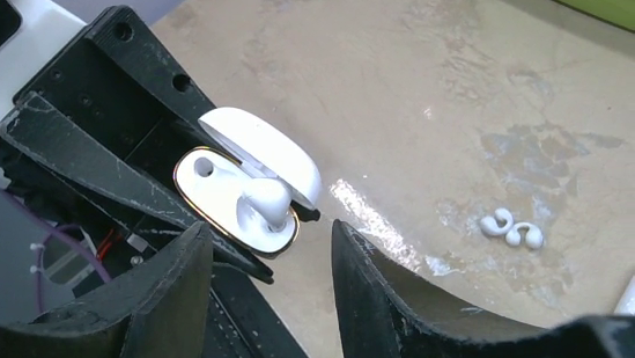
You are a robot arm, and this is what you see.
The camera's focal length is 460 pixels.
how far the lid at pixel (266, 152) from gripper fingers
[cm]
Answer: 2.7 centimeters
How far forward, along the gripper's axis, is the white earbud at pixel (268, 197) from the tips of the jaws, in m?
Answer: 0.010 meters
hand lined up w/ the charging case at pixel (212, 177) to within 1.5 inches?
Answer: yes
